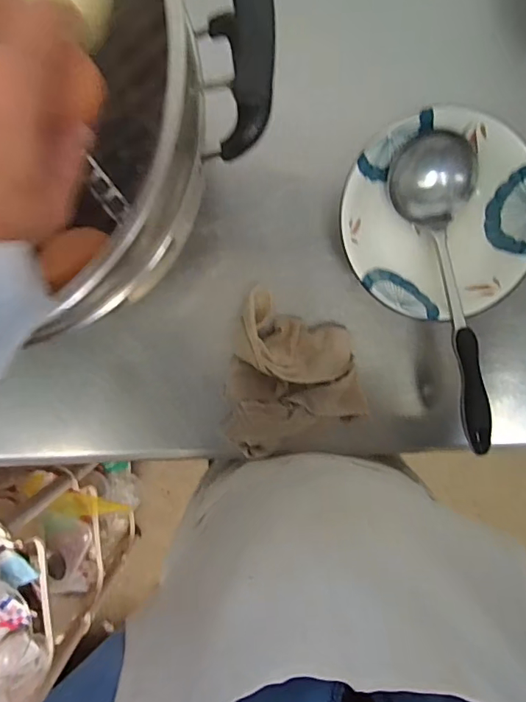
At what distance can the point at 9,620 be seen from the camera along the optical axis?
766 mm

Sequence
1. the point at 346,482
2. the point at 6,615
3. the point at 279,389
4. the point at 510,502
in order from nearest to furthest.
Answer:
1. the point at 346,482
2. the point at 279,389
3. the point at 6,615
4. the point at 510,502

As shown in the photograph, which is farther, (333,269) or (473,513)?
(473,513)

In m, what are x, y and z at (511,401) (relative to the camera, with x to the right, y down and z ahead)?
(0.304, 0.061, 0.557)

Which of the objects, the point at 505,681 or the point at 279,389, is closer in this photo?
the point at 505,681

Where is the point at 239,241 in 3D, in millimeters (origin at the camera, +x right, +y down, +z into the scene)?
(-26, -126, 554)

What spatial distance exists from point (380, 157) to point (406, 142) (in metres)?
0.03

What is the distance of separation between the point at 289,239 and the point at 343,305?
9.9cm

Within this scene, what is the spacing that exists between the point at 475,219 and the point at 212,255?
0.960 feet

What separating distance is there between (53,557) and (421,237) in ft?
3.03

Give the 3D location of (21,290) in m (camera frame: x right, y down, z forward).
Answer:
(-0.096, -0.024, 0.196)

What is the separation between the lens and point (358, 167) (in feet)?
1.55

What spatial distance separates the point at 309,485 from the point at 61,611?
886 mm

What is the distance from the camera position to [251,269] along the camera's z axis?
1.836ft

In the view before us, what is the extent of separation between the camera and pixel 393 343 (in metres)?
0.56

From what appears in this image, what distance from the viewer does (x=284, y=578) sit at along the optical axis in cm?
24.1

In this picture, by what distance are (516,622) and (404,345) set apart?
346 millimetres

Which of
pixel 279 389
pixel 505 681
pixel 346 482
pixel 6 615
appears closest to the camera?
pixel 505 681

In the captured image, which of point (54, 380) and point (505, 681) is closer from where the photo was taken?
point (505, 681)

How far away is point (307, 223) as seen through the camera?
21.52 inches

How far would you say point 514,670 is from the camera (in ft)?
0.69

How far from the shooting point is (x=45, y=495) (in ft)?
2.94

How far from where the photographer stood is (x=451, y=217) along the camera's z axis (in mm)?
506
